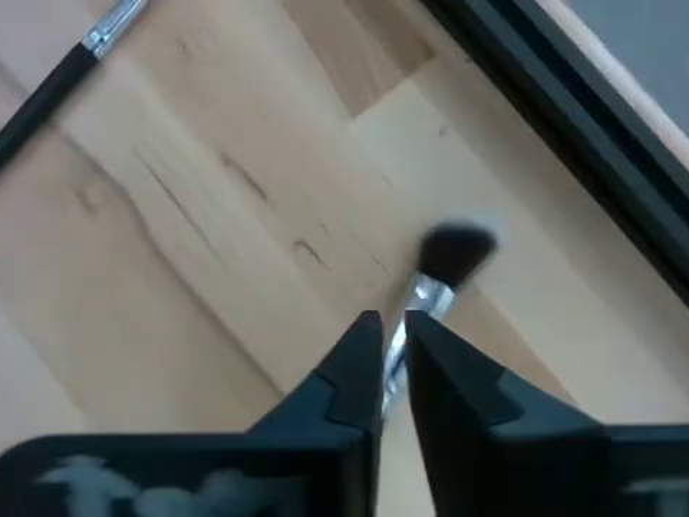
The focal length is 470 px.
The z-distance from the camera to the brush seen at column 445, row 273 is 15.1 cm.
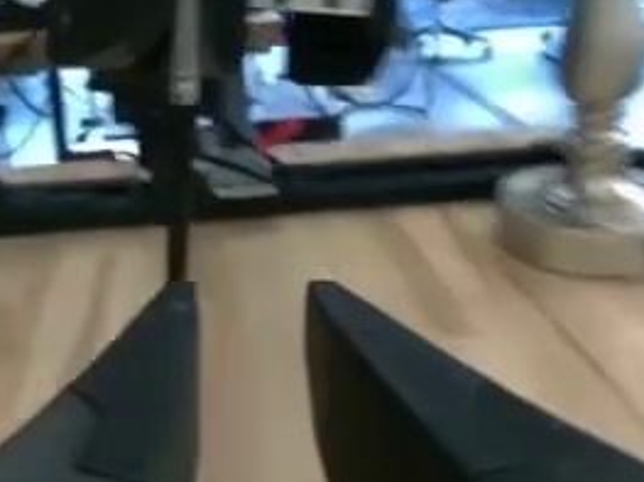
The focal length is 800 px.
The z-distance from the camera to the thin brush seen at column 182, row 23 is 22.0 cm.
